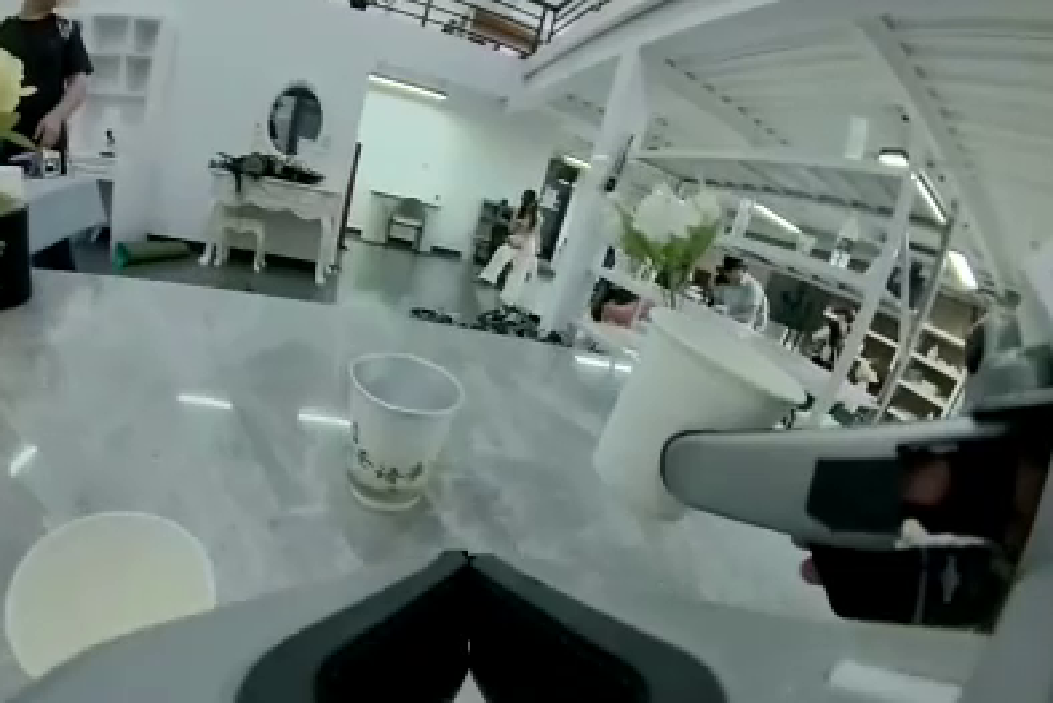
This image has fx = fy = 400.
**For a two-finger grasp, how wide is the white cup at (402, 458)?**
about 2.2 inches

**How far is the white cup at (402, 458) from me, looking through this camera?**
about 9.3 inches

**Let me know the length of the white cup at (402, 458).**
about 4.0 inches

